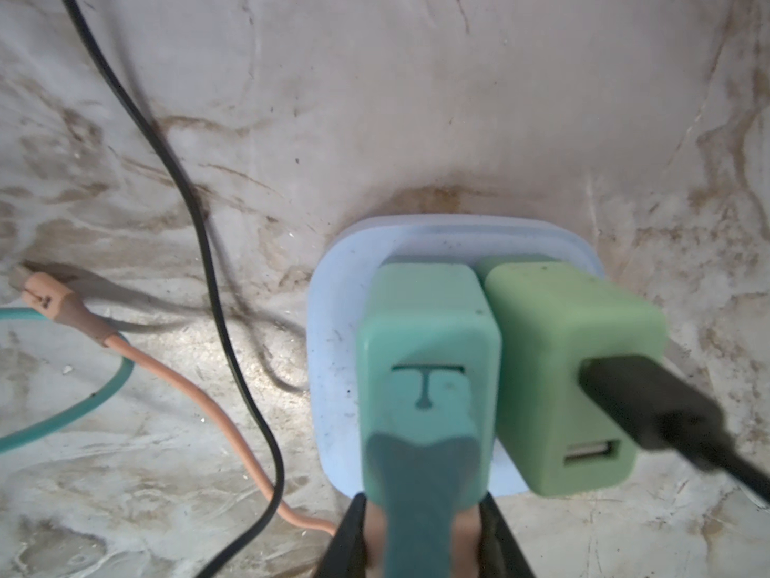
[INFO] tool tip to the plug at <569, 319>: 6.4cm.
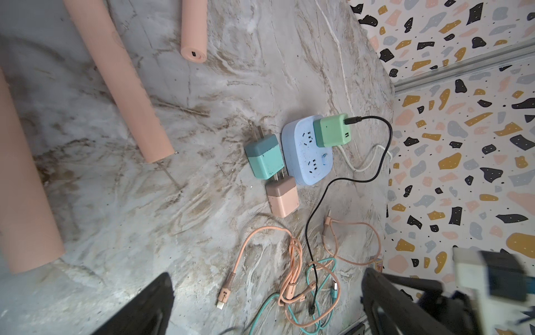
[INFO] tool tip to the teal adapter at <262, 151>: 15.6cm.
